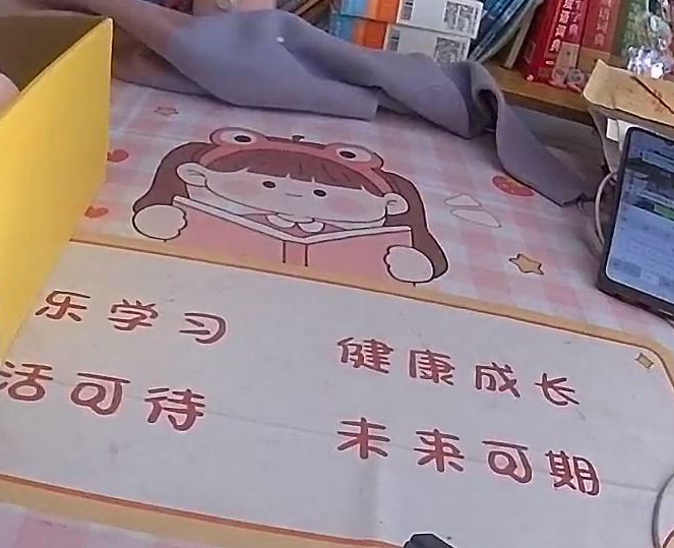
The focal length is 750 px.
* **line length the lilac cloth at column 292, row 63 to the phone at column 655, row 221 (centimetres):** 33.4
* **the lilac cloth at column 292, row 63 depth estimate (centimetres):** 66.0
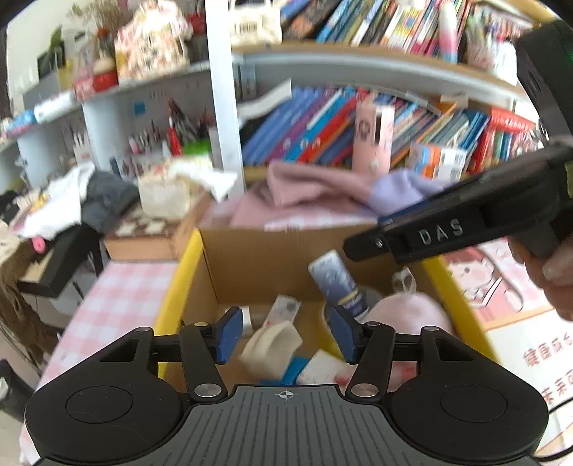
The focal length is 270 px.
* **line length the cardboard box at column 178, row 286 to the pink plush at column 408, row 312 (centimetres):** 17.6
* **the pink plush at column 408, row 312 depth estimate (centimetres):** 16.3
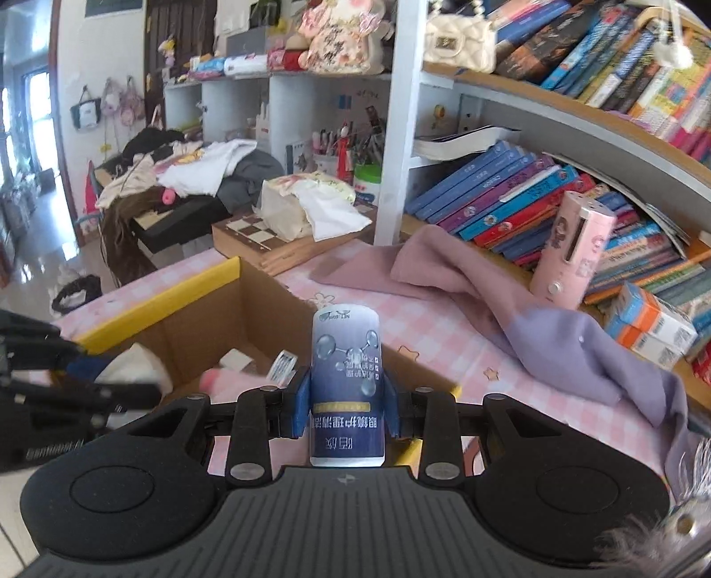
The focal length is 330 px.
* **line length pixel column 218, row 214 to the blue bottle at column 346, row 387 (centimetres):** 63.3
* **the blue bottle at column 346, row 387 depth estimate (centimetres):** 12.1
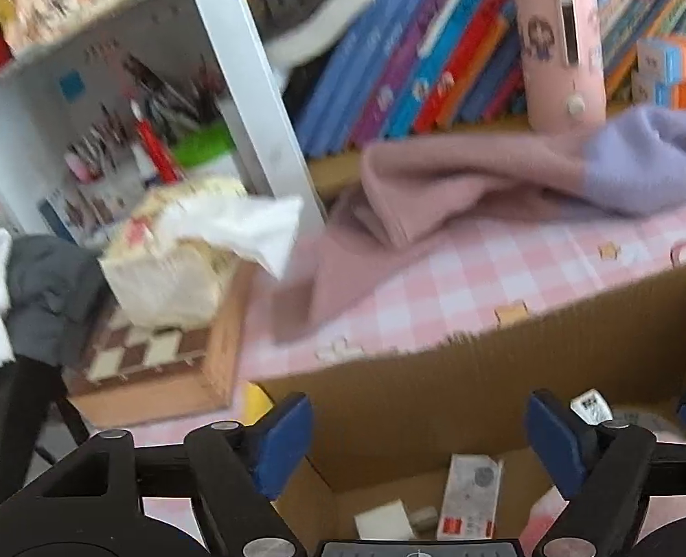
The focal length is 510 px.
* **line length the small white-and-red packet at column 471, row 497 to the pink cylinder at column 560, row 51 (centimetres):** 38.6
* **the pink cylinder at column 560, row 51 depth estimate (centimetres):** 40.8
